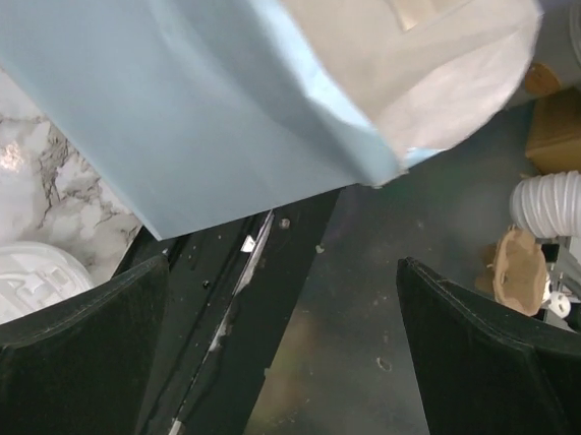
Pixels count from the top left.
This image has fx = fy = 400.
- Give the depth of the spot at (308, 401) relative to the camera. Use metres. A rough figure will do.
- Maybe 0.38 metres.
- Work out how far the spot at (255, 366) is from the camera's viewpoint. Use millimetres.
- Approximately 359 millimetres.
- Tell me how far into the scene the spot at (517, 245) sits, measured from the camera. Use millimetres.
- About 523 millimetres.
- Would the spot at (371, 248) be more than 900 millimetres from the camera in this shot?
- no
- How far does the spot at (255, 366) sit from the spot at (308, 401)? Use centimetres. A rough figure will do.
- About 7 centimetres apart.
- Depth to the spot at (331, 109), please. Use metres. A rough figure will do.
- I'd estimate 0.10 metres.
